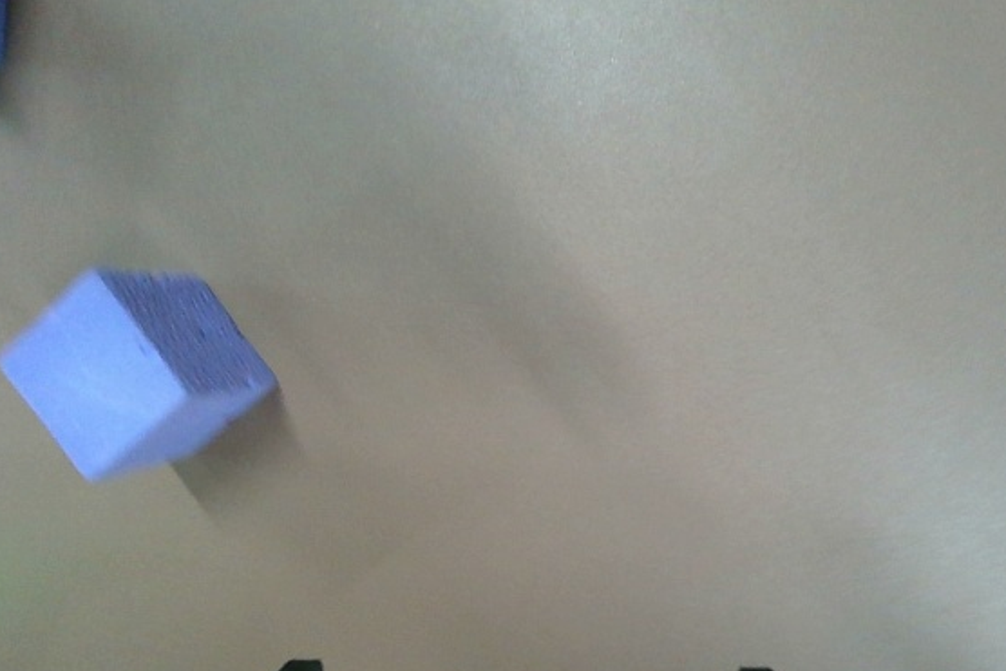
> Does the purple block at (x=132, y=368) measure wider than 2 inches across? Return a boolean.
True
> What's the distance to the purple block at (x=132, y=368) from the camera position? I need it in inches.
10.3 inches.
